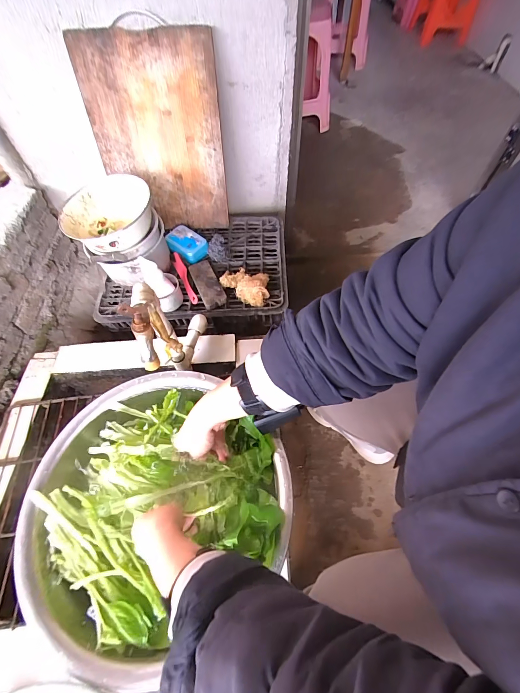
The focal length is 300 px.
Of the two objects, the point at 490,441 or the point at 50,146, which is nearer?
the point at 490,441

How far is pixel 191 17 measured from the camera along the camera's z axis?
650mm

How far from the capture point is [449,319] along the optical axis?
214 millimetres

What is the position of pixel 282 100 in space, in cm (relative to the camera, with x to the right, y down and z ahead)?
(5.7, -63.3, 77.8)

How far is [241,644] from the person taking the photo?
200 millimetres

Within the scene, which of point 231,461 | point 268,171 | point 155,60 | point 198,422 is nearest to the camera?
point 198,422

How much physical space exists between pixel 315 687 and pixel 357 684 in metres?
0.023

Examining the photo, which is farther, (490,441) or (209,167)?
(209,167)

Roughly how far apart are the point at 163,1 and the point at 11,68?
356 millimetres

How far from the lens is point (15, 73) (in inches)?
25.94

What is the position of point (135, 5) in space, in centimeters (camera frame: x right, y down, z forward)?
(-25.1, -68.6, 60.8)

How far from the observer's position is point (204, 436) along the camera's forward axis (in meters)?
0.435

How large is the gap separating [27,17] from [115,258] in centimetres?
45.6

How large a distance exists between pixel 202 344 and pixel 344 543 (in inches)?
22.15

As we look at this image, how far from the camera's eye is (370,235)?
4.183 ft

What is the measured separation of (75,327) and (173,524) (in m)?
0.821

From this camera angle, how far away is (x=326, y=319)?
0.322m

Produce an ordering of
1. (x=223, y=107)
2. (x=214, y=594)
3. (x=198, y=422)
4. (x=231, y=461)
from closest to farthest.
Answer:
(x=214, y=594), (x=198, y=422), (x=231, y=461), (x=223, y=107)

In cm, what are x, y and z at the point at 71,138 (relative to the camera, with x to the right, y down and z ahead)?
(-48.1, -53.1, 77.3)

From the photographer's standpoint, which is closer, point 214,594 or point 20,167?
point 214,594

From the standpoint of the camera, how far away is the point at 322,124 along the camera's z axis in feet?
6.443

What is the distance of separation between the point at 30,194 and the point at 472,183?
70.38 inches

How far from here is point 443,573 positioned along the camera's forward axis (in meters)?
0.170
